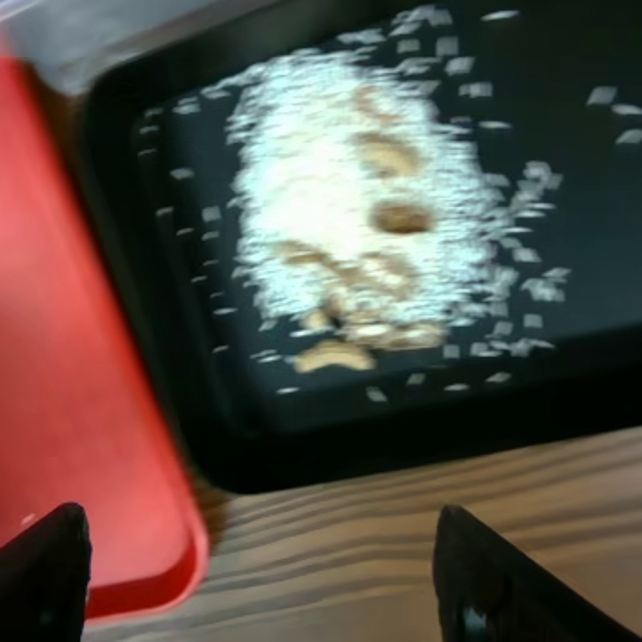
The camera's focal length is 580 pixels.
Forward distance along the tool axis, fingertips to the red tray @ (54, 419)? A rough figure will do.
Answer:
0.19 metres.
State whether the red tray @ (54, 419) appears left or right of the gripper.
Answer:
Left.
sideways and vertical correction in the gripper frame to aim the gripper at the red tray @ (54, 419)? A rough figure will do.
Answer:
0.11 metres left, then 0.11 metres down.
